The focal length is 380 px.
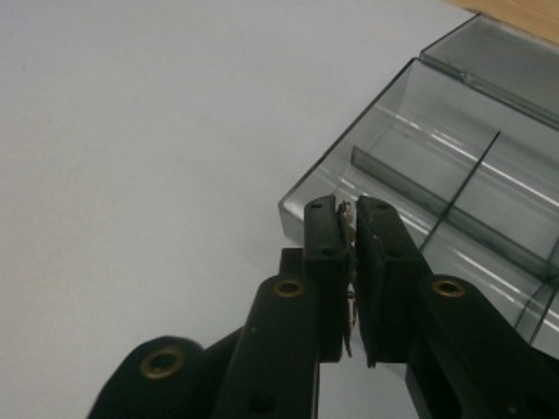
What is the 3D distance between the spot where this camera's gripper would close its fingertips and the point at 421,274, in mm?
40

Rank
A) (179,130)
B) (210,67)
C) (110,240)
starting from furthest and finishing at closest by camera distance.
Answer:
(210,67) → (179,130) → (110,240)

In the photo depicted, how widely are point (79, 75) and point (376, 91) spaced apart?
214mm

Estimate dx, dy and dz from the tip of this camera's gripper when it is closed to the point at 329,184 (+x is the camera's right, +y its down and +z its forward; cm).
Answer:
(1.0, -2.0, 9.7)

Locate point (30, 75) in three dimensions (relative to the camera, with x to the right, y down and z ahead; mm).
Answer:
(-179, -97, 287)

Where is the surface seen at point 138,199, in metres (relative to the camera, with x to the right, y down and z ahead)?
(-0.083, -0.006, 0.232)

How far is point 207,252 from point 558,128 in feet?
0.661

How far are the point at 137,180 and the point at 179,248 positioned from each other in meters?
0.055

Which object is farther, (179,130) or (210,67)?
(210,67)

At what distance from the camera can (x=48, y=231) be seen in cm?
22.7

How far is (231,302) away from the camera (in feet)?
0.655

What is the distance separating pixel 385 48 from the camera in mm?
280

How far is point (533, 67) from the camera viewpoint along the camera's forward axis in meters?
0.263

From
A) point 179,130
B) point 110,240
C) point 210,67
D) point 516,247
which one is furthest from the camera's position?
point 210,67

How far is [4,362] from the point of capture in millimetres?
194

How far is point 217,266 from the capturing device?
0.687 ft

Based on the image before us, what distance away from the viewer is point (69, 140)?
0.257 m

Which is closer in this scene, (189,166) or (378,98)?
(378,98)

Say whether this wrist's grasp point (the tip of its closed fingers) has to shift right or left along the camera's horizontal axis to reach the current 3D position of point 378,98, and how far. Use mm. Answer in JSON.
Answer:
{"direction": "right", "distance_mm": 35}

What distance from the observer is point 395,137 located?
23.8 cm

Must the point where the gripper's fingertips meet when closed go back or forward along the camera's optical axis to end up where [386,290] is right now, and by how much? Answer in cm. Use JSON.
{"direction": "back", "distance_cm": 3.7}

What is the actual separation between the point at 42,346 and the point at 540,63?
0.363 metres

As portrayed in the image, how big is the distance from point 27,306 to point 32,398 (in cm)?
4.6

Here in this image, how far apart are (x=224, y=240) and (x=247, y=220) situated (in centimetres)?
1.7

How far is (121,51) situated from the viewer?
294mm

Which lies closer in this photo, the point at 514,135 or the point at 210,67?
the point at 514,135

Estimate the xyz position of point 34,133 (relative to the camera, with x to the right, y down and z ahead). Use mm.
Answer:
(-161, -50, 261)
